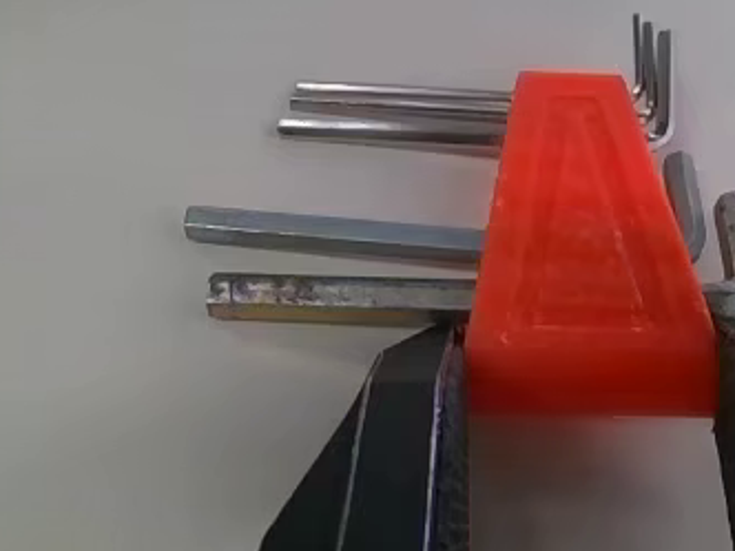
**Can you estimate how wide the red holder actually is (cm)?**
2

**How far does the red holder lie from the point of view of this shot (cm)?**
10

